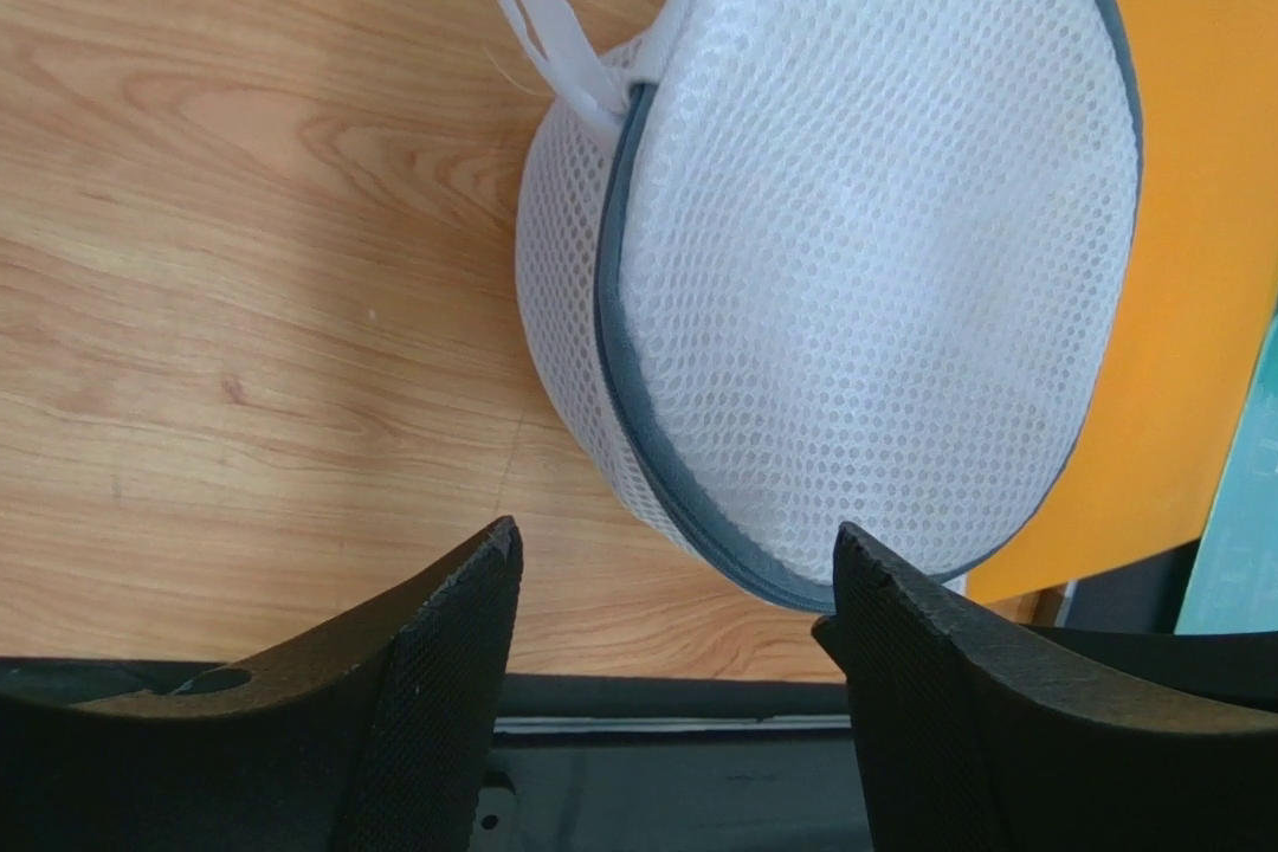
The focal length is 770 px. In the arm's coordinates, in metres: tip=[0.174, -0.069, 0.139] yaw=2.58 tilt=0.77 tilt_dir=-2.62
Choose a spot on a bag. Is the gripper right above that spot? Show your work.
Bag: pixel (871, 266)
Going straight down, the gripper lands at: (519, 413)
Gap right in the image ~ 0.058 m
Gap up in the image ~ 0.051 m
Image right, in the arm's axes = (cos(yaw), sin(yaw)) = (cos(2.58), sin(2.58)) = (-0.846, 0.533)
Image up, in the arm's axes = (-sin(yaw), cos(yaw)) = (-0.533, -0.846)
Move = gap right * image right + gap up * image up = 0.058 * (-0.846, 0.533) + 0.051 * (-0.533, -0.846) = (-0.076, -0.012) m
Target = tip + move = (0.174, -0.069) + (-0.076, -0.012) = (0.098, -0.081) m
Distance to move = sqrt((-0.076)**2 + (-0.012)**2) = 0.077 m
Lined up (within 0.02 m)? 0.077 >= 0.02, so no
